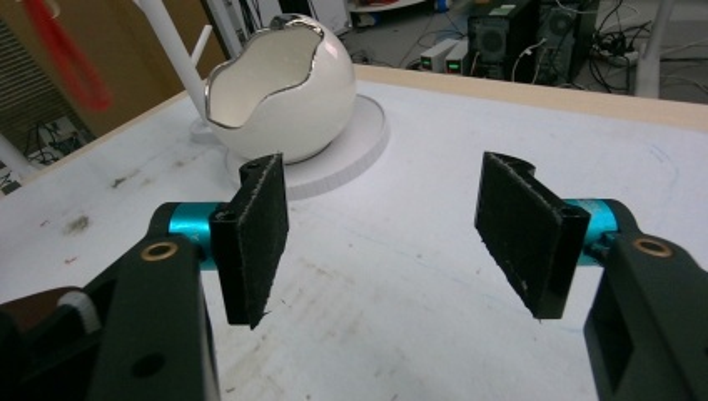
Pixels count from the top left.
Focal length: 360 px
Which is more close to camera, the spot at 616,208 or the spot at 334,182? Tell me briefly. Looks like the spot at 616,208.
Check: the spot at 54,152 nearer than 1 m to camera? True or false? false
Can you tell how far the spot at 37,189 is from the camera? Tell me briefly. About 0.440 m from the camera.
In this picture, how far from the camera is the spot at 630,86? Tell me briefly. About 1.392 m.
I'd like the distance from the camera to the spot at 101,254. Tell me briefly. Roughly 0.315 m.
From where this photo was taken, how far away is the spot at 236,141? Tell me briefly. Around 0.289 m.
